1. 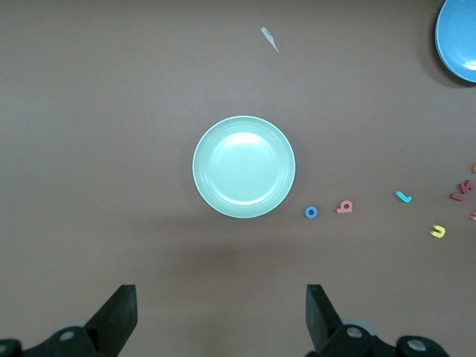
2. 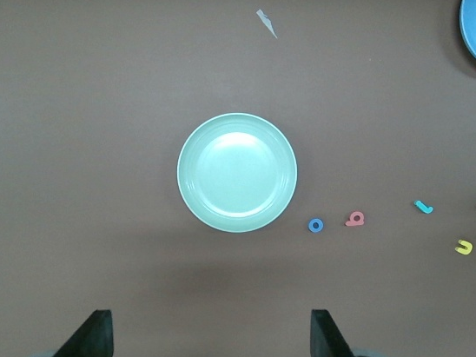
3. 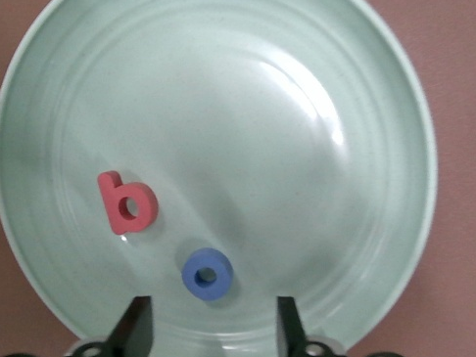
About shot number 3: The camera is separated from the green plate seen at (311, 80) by 167mm.
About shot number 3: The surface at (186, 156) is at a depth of 184mm.
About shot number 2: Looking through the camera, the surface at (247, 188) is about 578mm away.
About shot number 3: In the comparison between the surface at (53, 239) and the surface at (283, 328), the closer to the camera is the surface at (283, 328).
